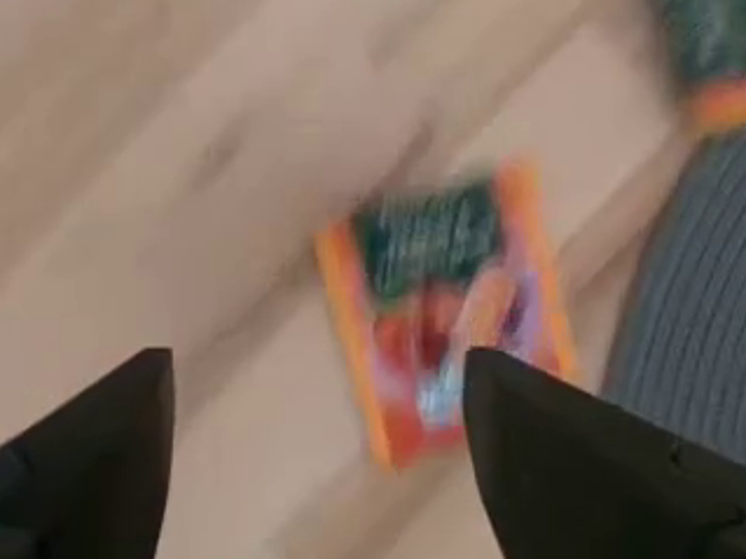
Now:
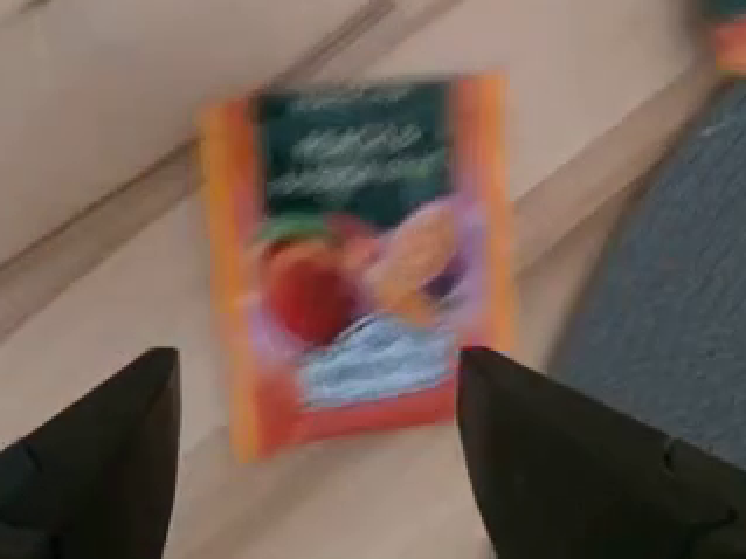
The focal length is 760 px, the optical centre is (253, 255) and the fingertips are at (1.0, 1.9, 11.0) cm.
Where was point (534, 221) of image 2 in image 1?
[569, 269]
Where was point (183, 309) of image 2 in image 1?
[326, 374]
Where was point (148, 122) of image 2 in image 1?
[277, 244]
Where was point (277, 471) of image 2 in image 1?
[407, 479]
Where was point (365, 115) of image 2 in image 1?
[433, 213]
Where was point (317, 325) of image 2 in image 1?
[420, 369]
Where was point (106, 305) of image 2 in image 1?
[271, 377]
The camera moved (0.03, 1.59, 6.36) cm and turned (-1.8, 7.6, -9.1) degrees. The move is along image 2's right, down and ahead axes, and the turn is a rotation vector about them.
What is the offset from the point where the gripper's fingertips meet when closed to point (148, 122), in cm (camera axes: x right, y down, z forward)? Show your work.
Match in image 1: (277, 244)
Lens distortion: small
With the camera's turn undone = (277, 244) rotated by (1.8, -7.6, 9.1) degrees = (180, 216)
Disparity in y = 216 - 122 = 94 px
Pixels from centre = 216 - 255 = -39 px
Depth = (focal length × move down - pixels from centre × move ahead) / disparity = (760 × 1.59 - (-39) × 6.36) / 94 = (1208.4 - (-248.04)) / 94 = 1456.44 / 94 = 15.5 cm
Right of the camera = (x - centre x) × depth / focal length = (148 - 253) × 15.5 / 760 = -2.1 cm
Down from the camera = (y - centre y) × depth / focal length = (122 - 255) × 15.5 / 760 = -2.7 cm
Offset = (right, down, depth) - fingertips = (-2.1, -2.7, 15.5) - (1.0, 1.9, 11.0) = (-3.1, -4.6, 4.5) cm
Would the fingertips close on that exact spot? no
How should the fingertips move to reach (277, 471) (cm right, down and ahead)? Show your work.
Match in image 1: (407, 479)
Lens distortion: small
With the camera's turn undone = (407, 479) rotated by (1.8, -7.6, 9.1) degrees = (269, 463)
Disparity in x = 269 - 277 = -8 px, too small to triangulate
Estimated depth ≈ 16.8 cm
Right of the camera = (x - centre x) × depth / focal length = (277 - 253) × 16.8 / 760 = 0.5 cm
Down from the camera = (y - centre y) × depth / focal length = (471 - 255) × 16.8 / 760 = 4.8 cm
Offset = (right, down, depth) - fingertips = (0.5, 4.8, 16.8) - (1.0, 1.9, 11.0) = (-0.5, 2.9, 5.8) cm
Would the fingertips close on that exact spot? no
